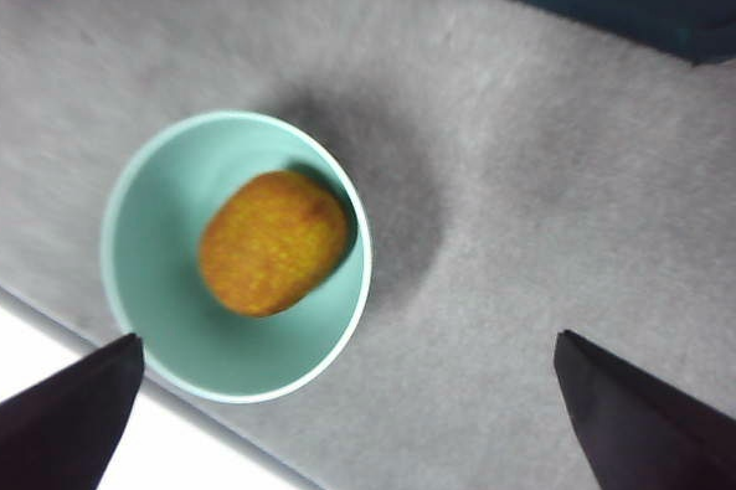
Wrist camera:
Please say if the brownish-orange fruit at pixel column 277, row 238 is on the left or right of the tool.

For the brownish-orange fruit at pixel column 277, row 238, it's left.

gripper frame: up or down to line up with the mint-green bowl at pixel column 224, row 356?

In the tool frame, pointing straight at the mint-green bowl at pixel column 224, row 356 requires the gripper to move down.

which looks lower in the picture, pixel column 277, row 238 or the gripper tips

The gripper tips are lower in the picture.

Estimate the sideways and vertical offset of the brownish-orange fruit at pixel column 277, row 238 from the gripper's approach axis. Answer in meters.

It's 0.031 m to the left and 0.022 m down in the gripper's frame.

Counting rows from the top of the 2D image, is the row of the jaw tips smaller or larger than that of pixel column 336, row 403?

The row number is smaller for the jaw tips.

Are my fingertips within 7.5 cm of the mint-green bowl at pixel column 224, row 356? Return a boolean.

False

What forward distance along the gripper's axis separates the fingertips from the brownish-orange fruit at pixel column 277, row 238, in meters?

About 0.112 m along the axis.

